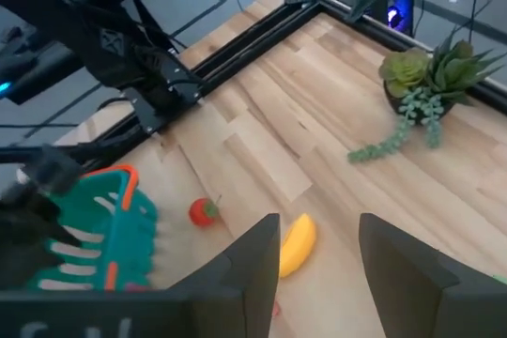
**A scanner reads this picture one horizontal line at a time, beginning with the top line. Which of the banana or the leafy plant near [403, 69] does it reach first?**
the leafy plant

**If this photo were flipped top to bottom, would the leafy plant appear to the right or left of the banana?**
right

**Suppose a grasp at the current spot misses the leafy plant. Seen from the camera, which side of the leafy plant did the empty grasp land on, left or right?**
left

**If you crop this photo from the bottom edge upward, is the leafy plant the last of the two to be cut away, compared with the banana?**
yes

